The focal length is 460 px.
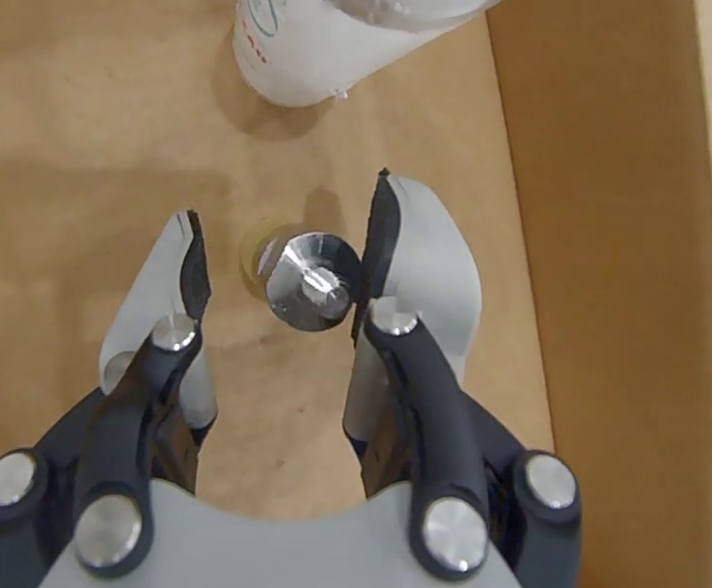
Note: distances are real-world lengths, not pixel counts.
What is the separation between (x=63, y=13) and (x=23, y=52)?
1.7cm

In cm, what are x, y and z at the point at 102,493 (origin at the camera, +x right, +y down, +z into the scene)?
(-3.5, 2.7, 6.3)

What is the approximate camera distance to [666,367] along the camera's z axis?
149mm

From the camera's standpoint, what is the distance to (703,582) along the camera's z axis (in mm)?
165

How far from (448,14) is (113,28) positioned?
0.114 m

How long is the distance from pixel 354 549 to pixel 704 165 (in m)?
0.119

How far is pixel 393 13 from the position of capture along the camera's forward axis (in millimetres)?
59

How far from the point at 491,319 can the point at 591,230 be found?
0.052 metres

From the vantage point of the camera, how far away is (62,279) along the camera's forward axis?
13.7cm

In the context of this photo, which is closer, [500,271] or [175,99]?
[175,99]

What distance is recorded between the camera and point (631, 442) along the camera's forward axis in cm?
17.3

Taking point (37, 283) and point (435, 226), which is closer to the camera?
point (435, 226)

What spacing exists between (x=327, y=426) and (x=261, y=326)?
0.046 metres

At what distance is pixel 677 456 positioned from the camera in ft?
0.516

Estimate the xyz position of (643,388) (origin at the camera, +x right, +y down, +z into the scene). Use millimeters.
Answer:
(91, 30, 160)

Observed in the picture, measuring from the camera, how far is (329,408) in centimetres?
17.7

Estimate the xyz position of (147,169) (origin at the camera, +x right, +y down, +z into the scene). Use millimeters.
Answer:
(-67, -39, 136)

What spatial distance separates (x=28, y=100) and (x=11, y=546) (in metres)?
0.120

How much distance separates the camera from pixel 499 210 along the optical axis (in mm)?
176

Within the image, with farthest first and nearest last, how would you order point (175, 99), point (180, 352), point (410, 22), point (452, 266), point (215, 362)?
point (215, 362) → point (175, 99) → point (452, 266) → point (180, 352) → point (410, 22)

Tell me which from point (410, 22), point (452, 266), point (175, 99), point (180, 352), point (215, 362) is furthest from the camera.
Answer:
point (215, 362)

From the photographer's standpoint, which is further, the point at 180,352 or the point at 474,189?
the point at 474,189

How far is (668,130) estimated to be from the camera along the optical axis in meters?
0.118
